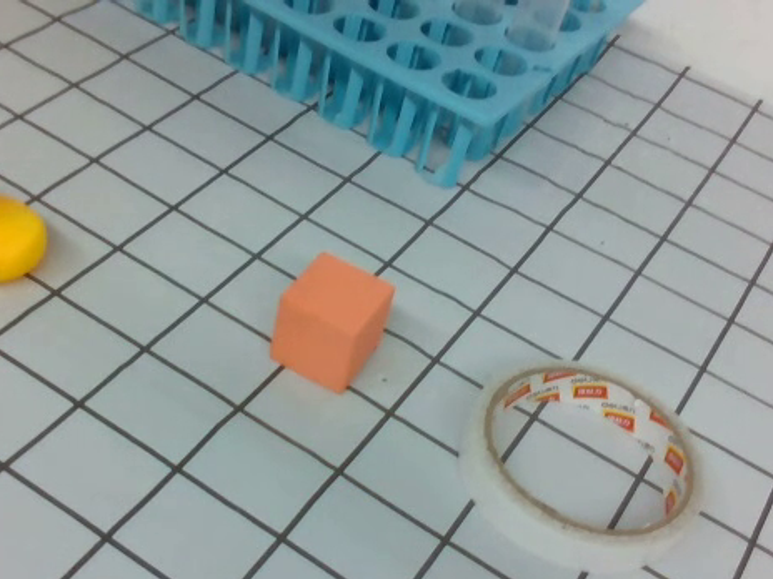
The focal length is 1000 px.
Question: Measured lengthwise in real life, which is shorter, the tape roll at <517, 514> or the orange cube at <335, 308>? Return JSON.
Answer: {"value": "orange cube"}

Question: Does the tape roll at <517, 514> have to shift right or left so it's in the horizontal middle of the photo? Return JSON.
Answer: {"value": "left"}

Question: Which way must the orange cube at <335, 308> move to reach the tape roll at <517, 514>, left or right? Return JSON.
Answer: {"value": "right"}

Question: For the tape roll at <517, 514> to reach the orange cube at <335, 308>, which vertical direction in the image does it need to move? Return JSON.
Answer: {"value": "up"}

